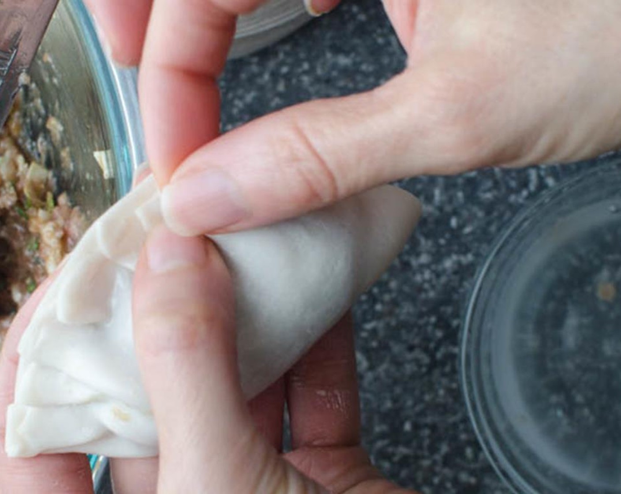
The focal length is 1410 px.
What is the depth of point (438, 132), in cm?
24.7
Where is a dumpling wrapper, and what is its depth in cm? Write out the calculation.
Pixel: (269, 315)
Endpoints: (8, 411), (418, 209)
Apparent size = sqrt((418 - 8)^2 + (411 - 209)^2) = 457 px
Real size ≈ 8.6 cm
Distance = focal length * real size / apparent size = 1410 * 8.6 / 457 = 26.5 cm
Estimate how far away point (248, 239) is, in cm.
26.2
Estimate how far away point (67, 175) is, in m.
0.338
